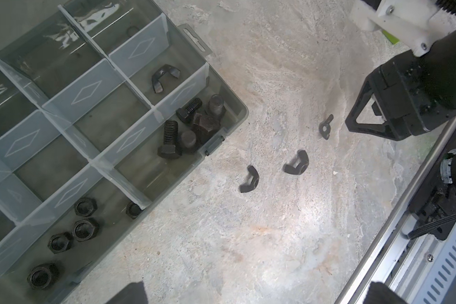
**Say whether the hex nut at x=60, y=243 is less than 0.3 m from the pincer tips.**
yep

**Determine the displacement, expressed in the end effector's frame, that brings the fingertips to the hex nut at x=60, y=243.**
left 0.208 m, down 0.100 m, forward 0.120 m

